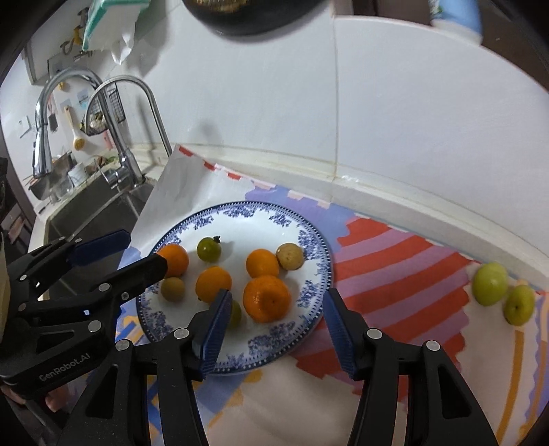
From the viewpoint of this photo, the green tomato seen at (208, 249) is 22.2 centimeters away.
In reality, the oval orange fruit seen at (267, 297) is 4.0 centimeters wide.
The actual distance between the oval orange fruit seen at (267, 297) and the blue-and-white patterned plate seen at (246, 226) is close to 12.1 centimeters.
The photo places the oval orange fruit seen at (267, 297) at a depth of 16.4 centimeters.
